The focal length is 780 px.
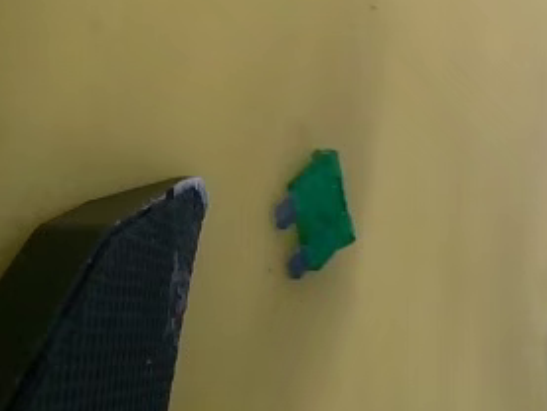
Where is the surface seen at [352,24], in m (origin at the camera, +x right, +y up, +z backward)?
(0.016, 0.037, -0.154)

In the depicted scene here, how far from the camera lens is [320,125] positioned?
141 mm

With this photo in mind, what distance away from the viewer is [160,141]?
0.102m

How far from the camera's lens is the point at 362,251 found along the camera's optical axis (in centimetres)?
15.6

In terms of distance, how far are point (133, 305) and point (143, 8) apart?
0.040 meters

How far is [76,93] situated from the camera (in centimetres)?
8.9

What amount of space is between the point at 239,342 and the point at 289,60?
4.7 centimetres

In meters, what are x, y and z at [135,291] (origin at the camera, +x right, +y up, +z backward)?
(-0.013, -0.008, -0.080)

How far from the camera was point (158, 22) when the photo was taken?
10.2cm

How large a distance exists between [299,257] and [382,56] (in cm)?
5.8

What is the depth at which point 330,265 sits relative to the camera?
143 millimetres

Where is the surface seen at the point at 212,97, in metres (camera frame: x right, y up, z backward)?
(-0.008, 0.015, -0.112)

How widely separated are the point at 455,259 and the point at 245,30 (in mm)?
116

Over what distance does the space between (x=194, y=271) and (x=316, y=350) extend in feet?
0.129

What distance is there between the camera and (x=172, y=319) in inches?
3.55

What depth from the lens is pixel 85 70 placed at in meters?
0.091

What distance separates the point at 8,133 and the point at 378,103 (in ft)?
0.320

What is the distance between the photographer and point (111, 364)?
0.075 meters
